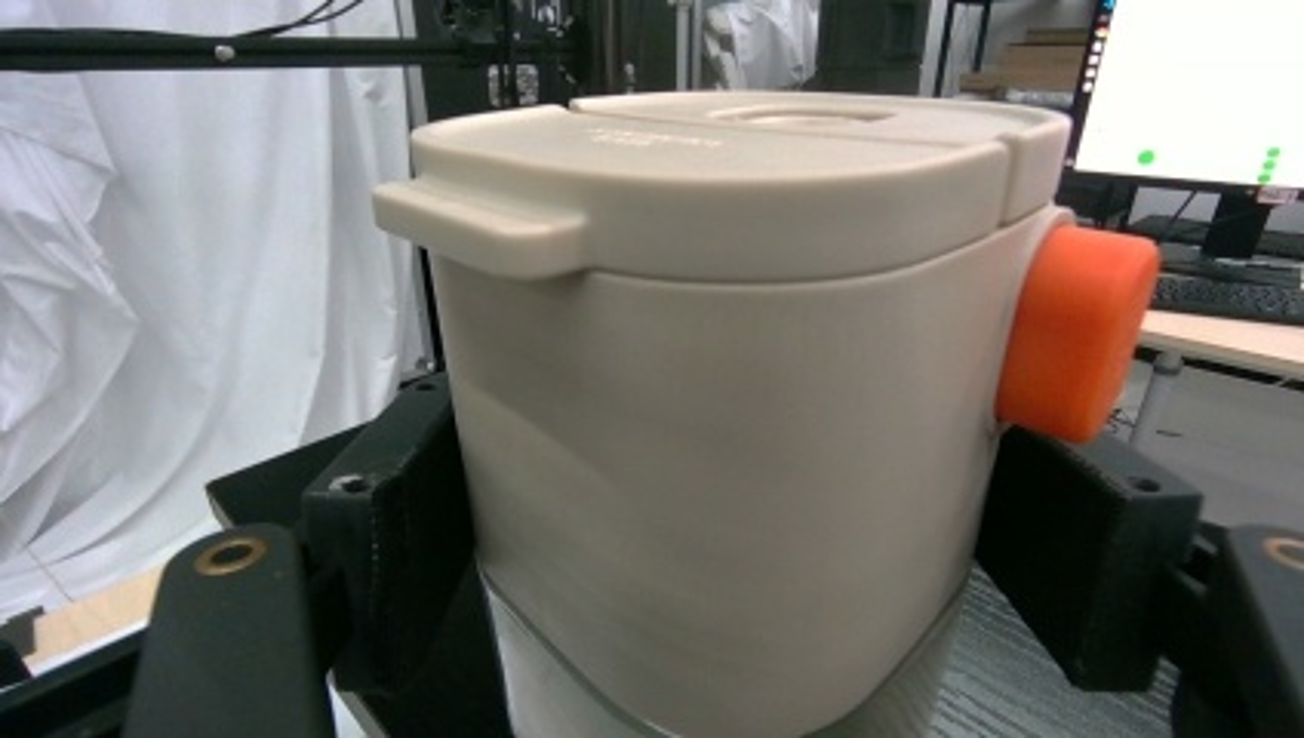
The actual length of the orange knob near (1074, 330) is close to 2 cm.
Relative to the camera, the orange knob near (1074, 330) sits at a depth of 6 cm.
